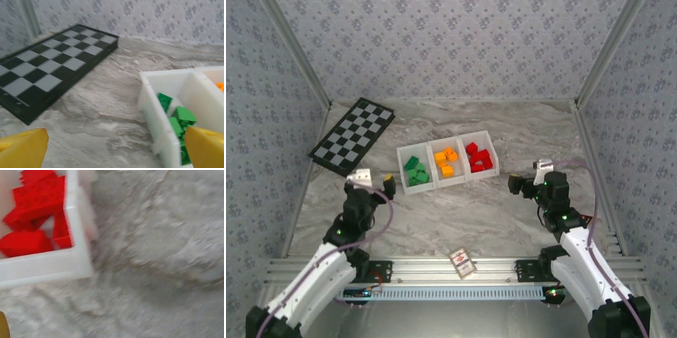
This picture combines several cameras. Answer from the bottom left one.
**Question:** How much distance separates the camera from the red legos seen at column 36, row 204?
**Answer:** about 26.7 centimetres

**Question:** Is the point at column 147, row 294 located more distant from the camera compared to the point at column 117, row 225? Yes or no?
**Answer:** no

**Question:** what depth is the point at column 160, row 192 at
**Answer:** about 29.8 centimetres

